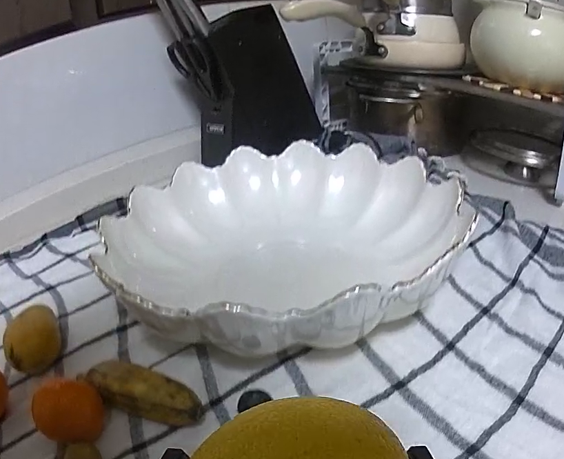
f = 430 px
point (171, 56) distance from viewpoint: 0.529 m.
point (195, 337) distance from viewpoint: 0.236 m.
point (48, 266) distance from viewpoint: 0.422 m.
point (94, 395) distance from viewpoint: 0.212 m.
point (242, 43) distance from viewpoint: 0.501 m.
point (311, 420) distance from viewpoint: 0.085 m.
